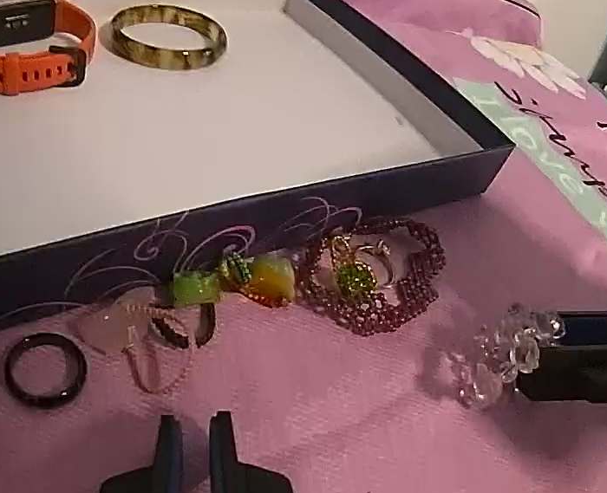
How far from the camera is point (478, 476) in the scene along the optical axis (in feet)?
0.48

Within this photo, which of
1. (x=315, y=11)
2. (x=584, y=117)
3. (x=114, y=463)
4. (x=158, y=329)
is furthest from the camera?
(x=584, y=117)

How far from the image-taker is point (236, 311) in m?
0.16

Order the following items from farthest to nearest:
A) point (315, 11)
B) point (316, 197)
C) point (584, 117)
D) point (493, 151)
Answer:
point (584, 117)
point (315, 11)
point (493, 151)
point (316, 197)

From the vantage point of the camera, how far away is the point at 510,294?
8.28 inches

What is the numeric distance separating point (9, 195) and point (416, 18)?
43.3 cm

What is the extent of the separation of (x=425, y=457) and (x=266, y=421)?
0.161 ft

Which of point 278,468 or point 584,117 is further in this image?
point 584,117

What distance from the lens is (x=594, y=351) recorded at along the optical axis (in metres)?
0.15

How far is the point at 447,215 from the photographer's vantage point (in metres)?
0.23

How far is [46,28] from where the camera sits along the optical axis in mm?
226

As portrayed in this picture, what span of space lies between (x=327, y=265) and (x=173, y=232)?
60 mm

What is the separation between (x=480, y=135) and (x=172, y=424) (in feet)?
0.68

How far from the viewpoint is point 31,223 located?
0.504ft

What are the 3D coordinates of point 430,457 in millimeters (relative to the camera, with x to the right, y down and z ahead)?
(39, 60, 146)

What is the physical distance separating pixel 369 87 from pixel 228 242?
173mm

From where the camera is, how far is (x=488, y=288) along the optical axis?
20.7cm

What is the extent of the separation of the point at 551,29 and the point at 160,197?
714mm

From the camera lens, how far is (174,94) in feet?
0.74

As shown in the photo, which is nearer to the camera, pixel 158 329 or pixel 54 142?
pixel 158 329

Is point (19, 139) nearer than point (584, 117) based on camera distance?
Yes

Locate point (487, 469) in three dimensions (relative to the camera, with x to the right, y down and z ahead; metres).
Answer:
(0.060, 0.066, 0.149)

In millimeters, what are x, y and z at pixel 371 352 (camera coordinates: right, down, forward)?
(22, 33, 167)
